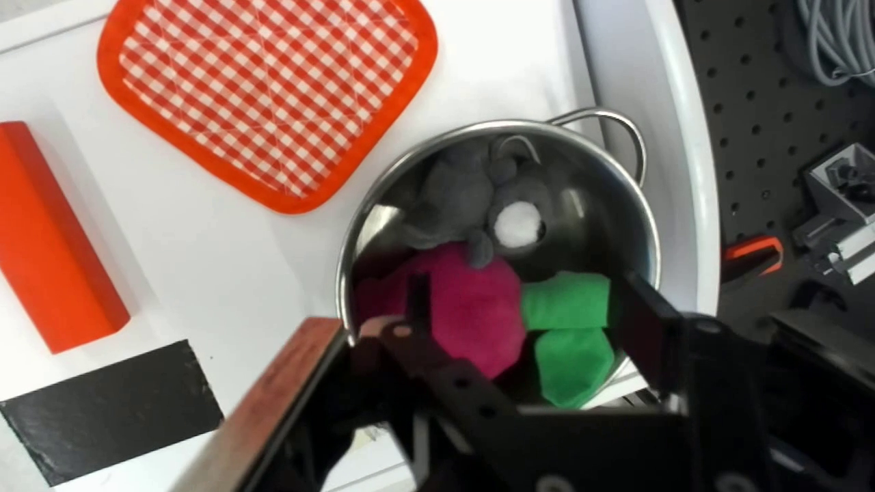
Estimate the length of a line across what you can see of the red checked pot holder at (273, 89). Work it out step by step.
Real span ≈ 11.5 cm
Opposite edges: (121, 107), (405, 107)
Span in the image = 405 − 121 = 284 px
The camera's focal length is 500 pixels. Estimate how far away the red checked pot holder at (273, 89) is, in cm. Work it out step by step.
Distance from the camera = focal length × real span ÷ span in the image = 500 × 11.5 ÷ 284 = 20.2 cm
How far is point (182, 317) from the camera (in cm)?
23.2
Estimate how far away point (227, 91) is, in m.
0.208
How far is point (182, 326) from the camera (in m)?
0.233
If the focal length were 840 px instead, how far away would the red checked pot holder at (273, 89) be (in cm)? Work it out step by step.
Distance from the camera = focal length × real span ÷ span in the image = 840 × 11.5 ÷ 284 = 34.0 cm
